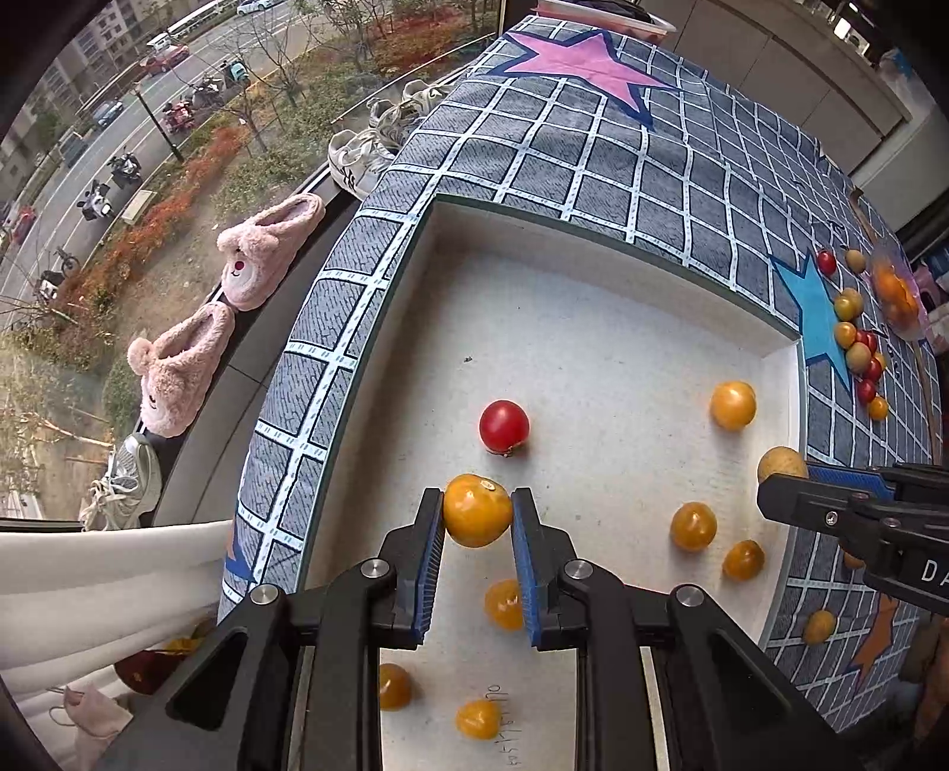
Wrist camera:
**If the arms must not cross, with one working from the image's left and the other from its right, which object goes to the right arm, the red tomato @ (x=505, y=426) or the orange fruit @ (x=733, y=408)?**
The orange fruit

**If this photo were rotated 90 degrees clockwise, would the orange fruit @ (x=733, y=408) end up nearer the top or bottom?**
Bottom

